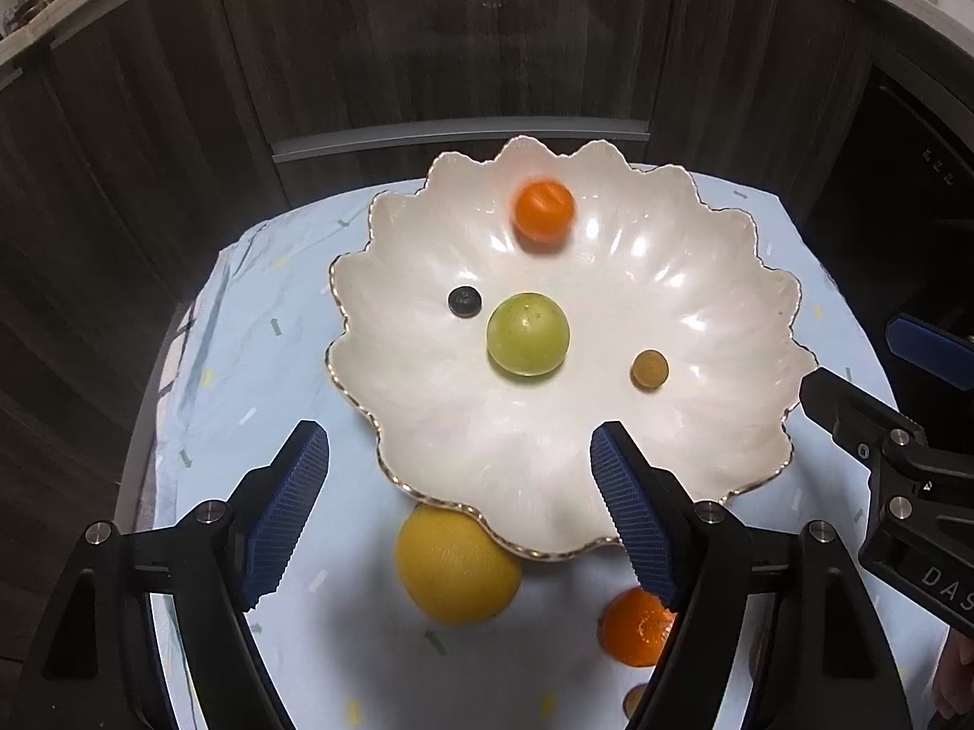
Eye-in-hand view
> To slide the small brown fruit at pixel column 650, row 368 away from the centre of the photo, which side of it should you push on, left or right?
left
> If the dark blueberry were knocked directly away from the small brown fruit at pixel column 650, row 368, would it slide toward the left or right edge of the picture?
left
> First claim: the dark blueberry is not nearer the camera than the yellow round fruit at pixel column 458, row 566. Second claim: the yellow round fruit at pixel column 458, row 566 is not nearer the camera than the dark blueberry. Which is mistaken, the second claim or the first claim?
the second claim
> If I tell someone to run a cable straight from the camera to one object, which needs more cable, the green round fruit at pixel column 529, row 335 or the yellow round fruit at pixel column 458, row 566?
the green round fruit
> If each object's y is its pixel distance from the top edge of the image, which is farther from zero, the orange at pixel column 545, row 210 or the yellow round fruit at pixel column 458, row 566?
the yellow round fruit
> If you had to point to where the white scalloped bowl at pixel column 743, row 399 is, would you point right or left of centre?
right
